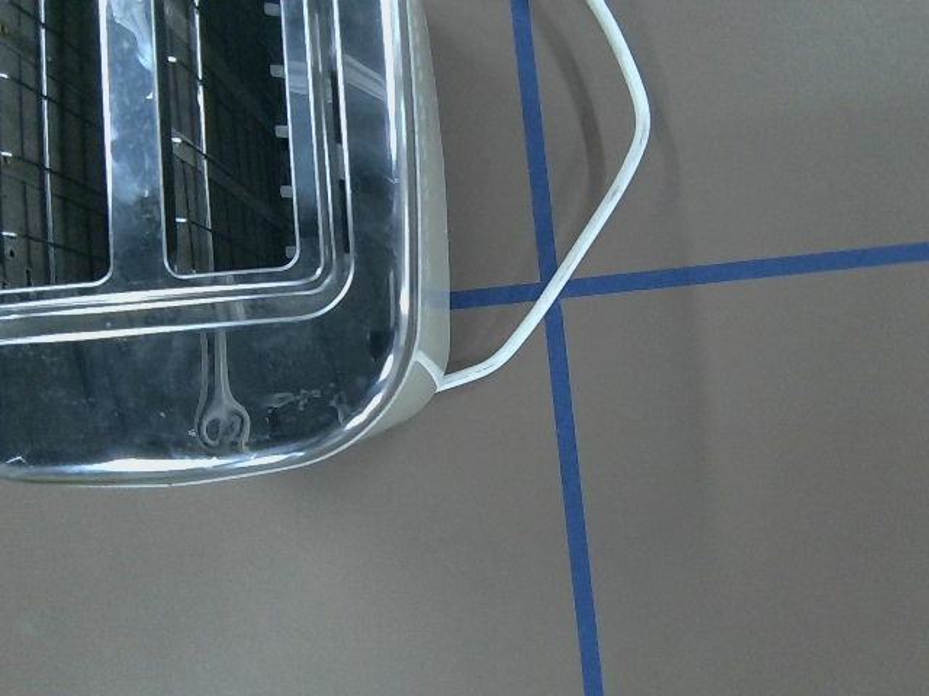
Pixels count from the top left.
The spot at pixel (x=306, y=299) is 17.9 centimetres above the work surface.
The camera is 36.1 centimetres above the work surface.
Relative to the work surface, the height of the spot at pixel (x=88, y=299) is 17.9 centimetres.
